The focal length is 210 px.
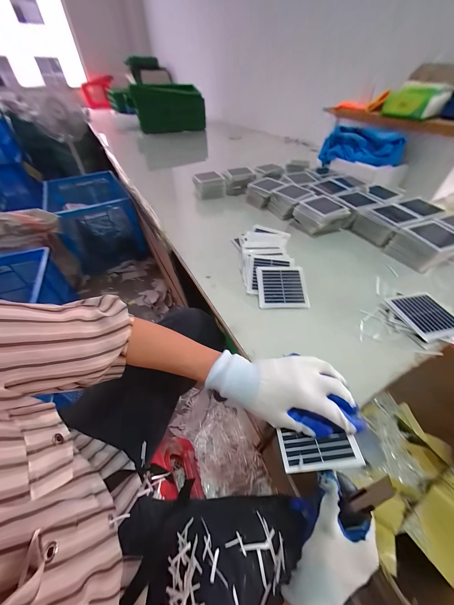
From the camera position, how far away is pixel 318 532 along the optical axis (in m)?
0.227

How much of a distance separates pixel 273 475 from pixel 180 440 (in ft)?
1.236

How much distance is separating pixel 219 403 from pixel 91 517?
0.861 metres

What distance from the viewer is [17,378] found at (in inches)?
7.81

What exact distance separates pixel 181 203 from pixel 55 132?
6.421 ft

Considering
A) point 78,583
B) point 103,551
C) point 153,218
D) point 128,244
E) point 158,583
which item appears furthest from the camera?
point 128,244

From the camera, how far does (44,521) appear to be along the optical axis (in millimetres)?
172

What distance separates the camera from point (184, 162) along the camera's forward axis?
2.064 metres

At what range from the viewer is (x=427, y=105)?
0.604 metres

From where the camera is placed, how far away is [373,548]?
22.3 cm

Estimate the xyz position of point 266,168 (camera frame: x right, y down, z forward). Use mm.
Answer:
(152, -516, 803)

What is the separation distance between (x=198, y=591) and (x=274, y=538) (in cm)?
13.8

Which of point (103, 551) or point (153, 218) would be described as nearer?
point (103, 551)

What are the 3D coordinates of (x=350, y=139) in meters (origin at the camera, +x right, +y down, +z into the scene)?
(0.443, -0.585, 0.747)

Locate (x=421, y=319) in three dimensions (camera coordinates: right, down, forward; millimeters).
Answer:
(342, 30, 366)

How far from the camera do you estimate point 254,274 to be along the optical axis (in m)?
0.438

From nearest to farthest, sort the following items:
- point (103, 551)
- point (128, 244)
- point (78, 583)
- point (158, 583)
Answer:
point (78, 583), point (103, 551), point (158, 583), point (128, 244)

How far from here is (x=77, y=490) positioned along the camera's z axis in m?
0.220

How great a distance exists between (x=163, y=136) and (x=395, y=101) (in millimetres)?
1809

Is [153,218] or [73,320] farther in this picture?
[153,218]

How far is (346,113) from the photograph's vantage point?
80.7cm

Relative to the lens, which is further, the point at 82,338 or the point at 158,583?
the point at 158,583

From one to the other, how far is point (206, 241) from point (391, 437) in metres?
0.991
